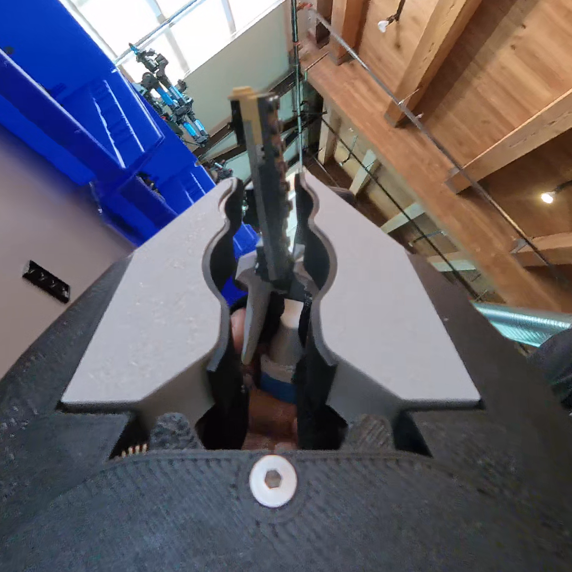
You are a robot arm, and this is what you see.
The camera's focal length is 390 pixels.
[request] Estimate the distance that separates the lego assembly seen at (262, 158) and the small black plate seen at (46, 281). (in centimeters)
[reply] 18.6 centimeters
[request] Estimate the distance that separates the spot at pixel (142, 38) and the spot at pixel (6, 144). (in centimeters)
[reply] 393.7 centimeters
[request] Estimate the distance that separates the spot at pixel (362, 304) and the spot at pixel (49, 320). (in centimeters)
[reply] 20.9 centimeters
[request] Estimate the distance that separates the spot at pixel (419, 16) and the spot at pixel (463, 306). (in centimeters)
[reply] 460.2 centimeters
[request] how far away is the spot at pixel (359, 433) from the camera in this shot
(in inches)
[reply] 2.5 inches
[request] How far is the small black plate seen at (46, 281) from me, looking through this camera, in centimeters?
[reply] 24.0 centimeters
